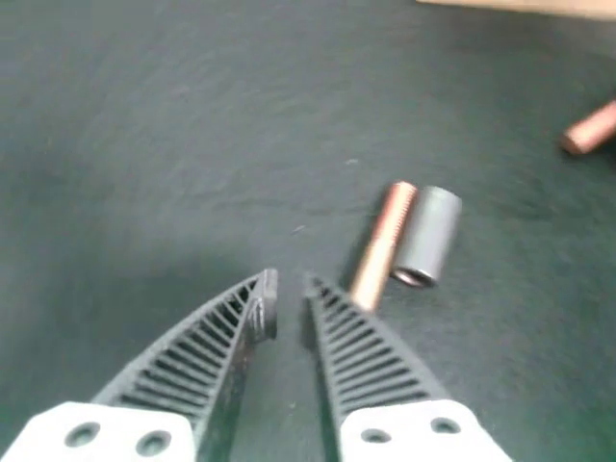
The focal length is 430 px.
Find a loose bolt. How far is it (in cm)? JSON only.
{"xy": [380, 245], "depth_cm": 15.9}
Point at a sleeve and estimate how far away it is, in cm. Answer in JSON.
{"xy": [425, 236], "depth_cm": 15.7}
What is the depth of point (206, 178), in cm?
18.4
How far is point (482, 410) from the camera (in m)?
0.147
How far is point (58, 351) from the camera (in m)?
0.156
